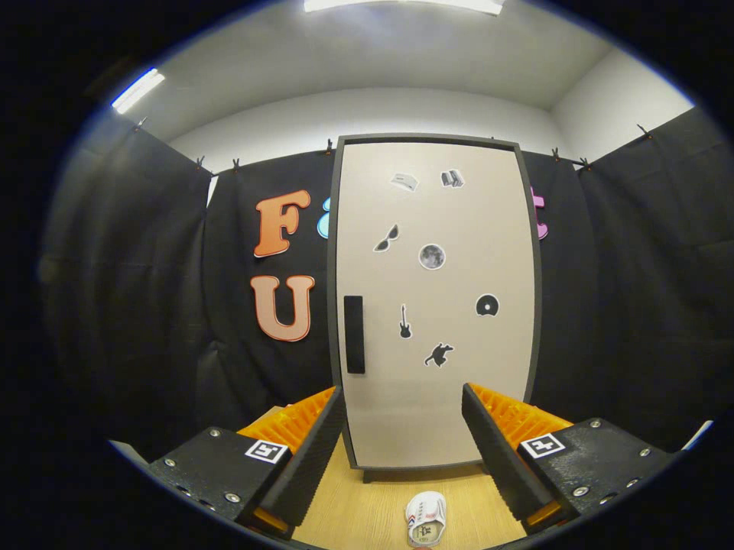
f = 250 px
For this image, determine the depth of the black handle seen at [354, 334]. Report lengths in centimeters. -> The camera is 37.6 centimeters from the black handle seen at [354, 334].
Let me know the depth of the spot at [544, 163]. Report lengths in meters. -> Around 0.933 meters.
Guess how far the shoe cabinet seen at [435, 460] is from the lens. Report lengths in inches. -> I'd say 15.0 inches.
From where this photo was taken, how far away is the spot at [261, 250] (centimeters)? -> That's 106.4 centimeters.
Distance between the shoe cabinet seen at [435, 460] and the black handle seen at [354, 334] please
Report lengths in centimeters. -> Just about 38.6 centimeters.
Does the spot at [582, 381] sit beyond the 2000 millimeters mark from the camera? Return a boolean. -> False
